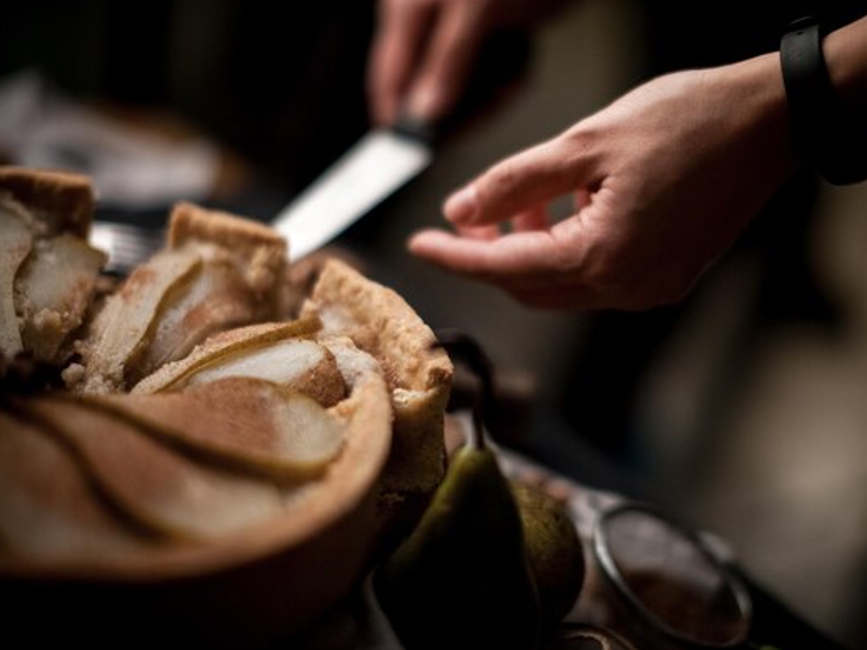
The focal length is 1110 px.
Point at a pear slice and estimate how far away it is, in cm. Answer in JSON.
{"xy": [157, 475], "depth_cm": 30.8}
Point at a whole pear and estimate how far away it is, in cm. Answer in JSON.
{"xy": [551, 550], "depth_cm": 39.7}
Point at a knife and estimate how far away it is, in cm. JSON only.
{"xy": [392, 154], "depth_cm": 60.8}
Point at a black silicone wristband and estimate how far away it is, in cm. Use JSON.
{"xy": [821, 110], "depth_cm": 40.7}
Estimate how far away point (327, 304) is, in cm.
41.8
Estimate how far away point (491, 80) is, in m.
0.710
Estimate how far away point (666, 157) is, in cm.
41.6
